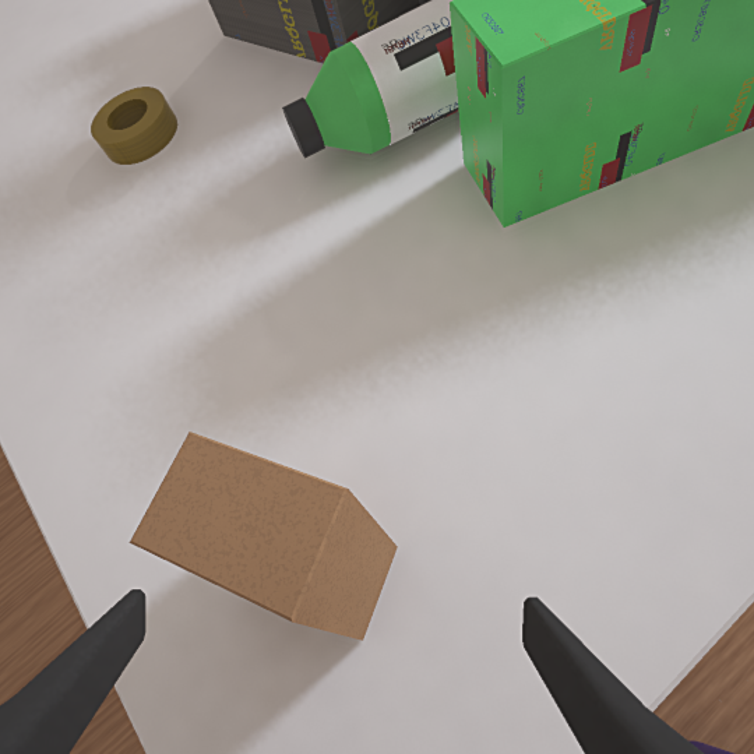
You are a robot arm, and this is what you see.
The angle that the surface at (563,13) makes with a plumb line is 90 degrees.
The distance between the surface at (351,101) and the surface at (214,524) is 23.9cm.
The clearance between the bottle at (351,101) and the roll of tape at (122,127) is 11.2cm.
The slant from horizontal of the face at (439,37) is 33 degrees.
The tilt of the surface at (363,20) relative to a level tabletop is 90 degrees.
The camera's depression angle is 60 degrees.
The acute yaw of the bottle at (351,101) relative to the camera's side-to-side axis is 23 degrees.
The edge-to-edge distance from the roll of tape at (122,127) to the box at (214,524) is 28.1cm.
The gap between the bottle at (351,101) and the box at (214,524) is 19.6cm.
